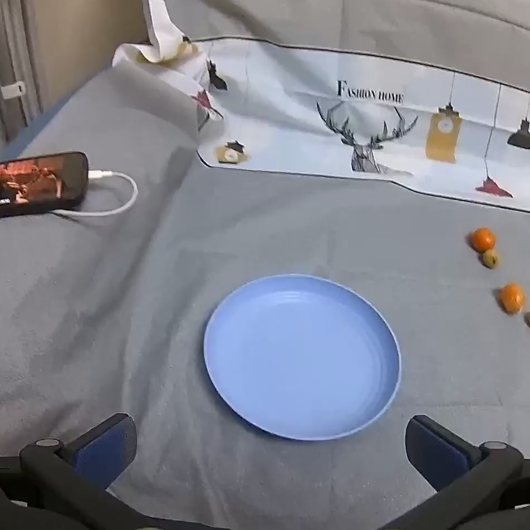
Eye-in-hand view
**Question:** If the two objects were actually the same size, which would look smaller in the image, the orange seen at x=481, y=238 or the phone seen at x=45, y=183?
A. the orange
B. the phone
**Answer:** A.

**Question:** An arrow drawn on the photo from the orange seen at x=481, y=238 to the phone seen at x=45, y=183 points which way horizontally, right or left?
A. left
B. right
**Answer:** A.

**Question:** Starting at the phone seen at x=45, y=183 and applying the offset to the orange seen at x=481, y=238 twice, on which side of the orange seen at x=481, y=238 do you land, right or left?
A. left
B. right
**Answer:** B.

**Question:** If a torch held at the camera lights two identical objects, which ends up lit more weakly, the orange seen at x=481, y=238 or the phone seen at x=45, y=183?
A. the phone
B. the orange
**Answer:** B.

